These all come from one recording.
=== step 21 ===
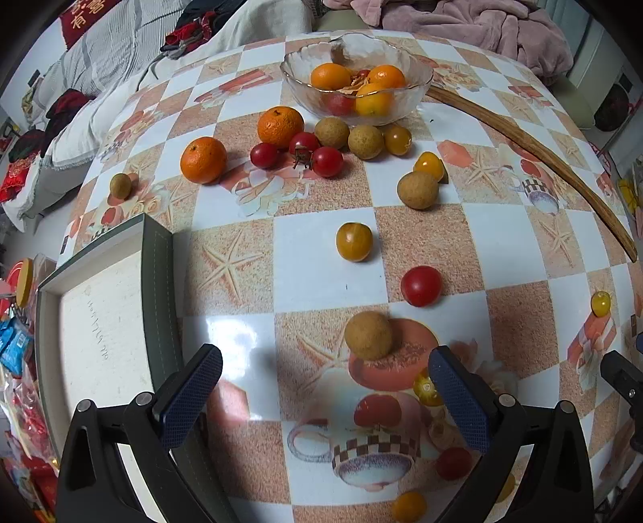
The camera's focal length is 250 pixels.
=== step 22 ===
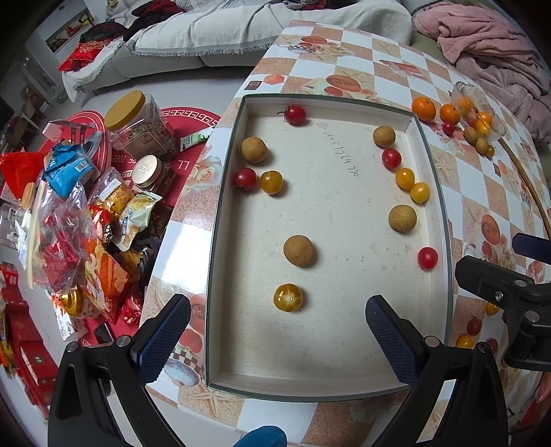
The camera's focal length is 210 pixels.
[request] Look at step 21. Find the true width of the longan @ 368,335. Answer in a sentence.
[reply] The width across the longan @ 368,335 works out to 24 mm.
